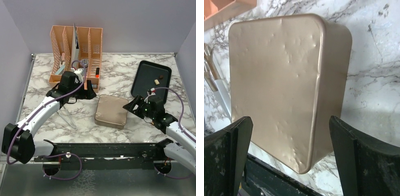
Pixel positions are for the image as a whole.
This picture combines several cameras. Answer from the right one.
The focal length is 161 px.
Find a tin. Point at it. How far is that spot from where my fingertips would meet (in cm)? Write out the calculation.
Where the fingertips would meet: at (289, 120), depth: about 14.9 cm
Tin: at (283, 81), depth: about 19.1 cm
Forward = object depth - fingertip depth = 19.1 - 14.9 = 4.2 cm
Right of the fingertips: about -1.0 cm
Down from the fingertips: about -4.0 cm
Straight-line distance = sqrt(forward^2 + right^2 + down^2) = sqrt(4.2^2 + (-1.0)^2 + (-4.0)^2) = 5.9 cm
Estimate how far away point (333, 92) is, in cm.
18.3
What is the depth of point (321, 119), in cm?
17.7
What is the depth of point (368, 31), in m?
0.174
